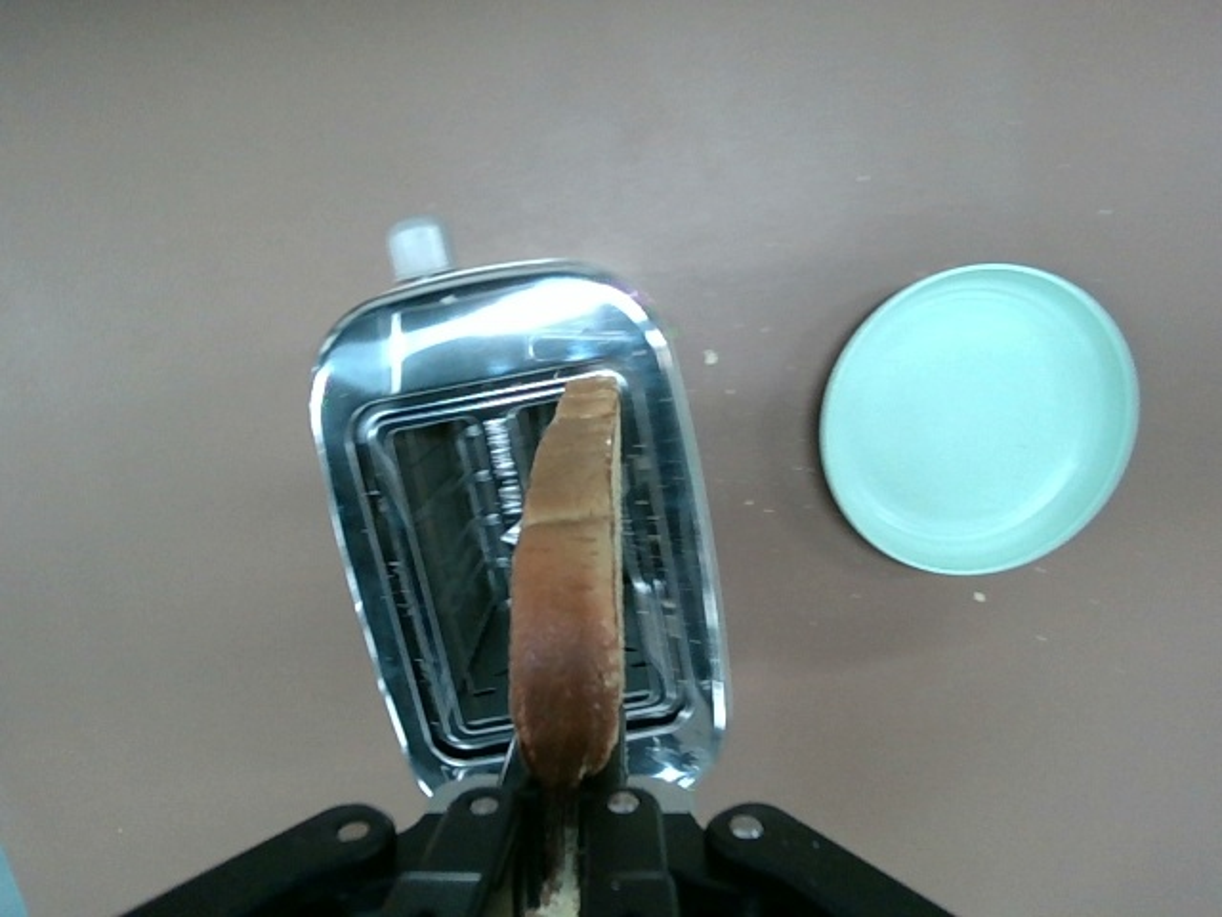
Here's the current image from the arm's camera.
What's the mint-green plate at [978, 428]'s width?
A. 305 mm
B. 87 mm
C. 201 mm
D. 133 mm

C

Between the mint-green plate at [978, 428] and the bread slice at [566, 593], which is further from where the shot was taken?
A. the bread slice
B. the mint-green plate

B

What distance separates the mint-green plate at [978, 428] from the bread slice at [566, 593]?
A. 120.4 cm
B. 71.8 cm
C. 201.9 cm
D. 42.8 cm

D

